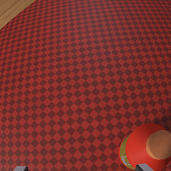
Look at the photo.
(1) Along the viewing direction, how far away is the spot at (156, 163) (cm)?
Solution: About 15.9 cm
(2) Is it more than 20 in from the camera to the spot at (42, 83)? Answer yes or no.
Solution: No
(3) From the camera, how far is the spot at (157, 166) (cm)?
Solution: About 16.1 cm
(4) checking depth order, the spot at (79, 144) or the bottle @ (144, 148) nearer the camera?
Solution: The bottle @ (144, 148)
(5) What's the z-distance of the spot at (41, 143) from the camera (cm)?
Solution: About 28.4 cm
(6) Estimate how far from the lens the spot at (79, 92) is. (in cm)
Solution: About 32.2 cm
